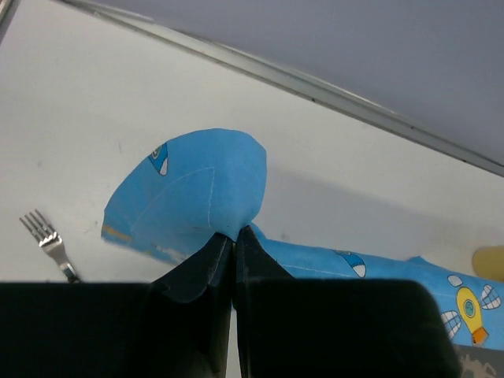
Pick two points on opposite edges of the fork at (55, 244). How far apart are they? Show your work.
Actual span ≈ 2.5 cm
Edges: (46, 252), (62, 240)
Apparent span = √((62 − 46)² + (252 − 240)²) = 20 px
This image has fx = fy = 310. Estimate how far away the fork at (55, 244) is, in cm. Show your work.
Distance = focal length × actual span / apparent span = 310 × 2.5 / 20 = 38.8 cm
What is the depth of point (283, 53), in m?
0.518
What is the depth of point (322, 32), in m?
0.451
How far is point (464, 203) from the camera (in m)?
0.658
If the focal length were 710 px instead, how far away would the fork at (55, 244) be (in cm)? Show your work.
Distance = focal length × actual span / apparent span = 710 × 2.5 / 20 = 88.8 cm
